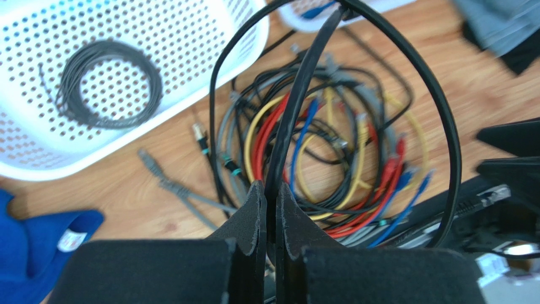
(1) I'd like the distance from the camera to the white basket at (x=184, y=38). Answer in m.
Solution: 0.393
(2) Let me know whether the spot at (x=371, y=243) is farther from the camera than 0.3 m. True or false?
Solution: true
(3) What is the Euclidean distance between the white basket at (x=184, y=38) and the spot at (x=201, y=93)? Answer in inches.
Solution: 5.0
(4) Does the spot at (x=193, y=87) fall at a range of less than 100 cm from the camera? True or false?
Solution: true
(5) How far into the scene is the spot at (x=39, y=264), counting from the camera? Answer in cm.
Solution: 33.5
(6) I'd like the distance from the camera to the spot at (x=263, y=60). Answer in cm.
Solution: 42.5
